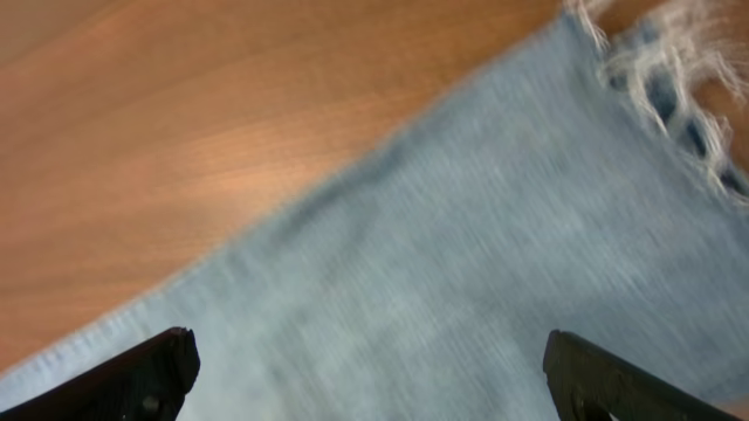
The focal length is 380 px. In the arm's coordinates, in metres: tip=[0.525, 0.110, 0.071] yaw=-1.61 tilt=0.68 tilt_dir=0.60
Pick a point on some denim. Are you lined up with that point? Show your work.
Denim: pixel (531, 220)
Where the gripper would land if it went straight down: (451, 306)
Offset right in the image ≈ 0.035 m
Offset up in the image ≈ 0.036 m
Image right, in the arm's axes = (cos(yaw), sin(yaw)) = (cos(-1.61), sin(-1.61)) = (-0.039, -0.999)
Image up, in the arm's axes = (-sin(yaw), cos(yaw)) = (0.999, -0.039)
Move = offset right · image right + offset up · image up = 0.035 · (-0.039, -0.999) + 0.036 · (0.999, -0.039) = (0.035, -0.036) m
Target = tip + move = (0.525, 0.110) + (0.035, -0.036) = (0.560, 0.074) m
Distance to move = √(0.035² + (-0.036)²) = 0.050 m
Lined up (within 0.02 m)? 0.050 ≥ 0.02, so no
